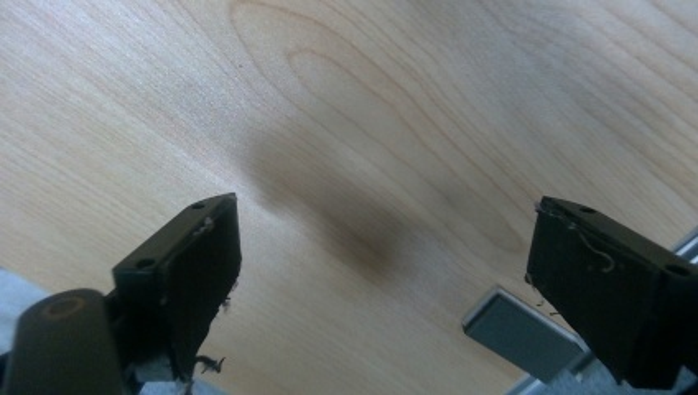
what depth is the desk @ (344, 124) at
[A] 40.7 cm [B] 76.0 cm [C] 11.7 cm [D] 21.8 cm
C
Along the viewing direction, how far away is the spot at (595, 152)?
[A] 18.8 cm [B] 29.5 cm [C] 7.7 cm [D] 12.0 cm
D
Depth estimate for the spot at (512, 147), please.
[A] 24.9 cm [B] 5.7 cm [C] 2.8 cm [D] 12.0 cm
D
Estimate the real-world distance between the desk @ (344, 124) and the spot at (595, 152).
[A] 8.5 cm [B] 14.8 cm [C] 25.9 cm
A
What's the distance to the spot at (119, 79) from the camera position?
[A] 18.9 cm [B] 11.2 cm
B
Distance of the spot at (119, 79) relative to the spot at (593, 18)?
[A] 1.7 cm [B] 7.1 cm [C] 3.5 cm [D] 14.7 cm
D
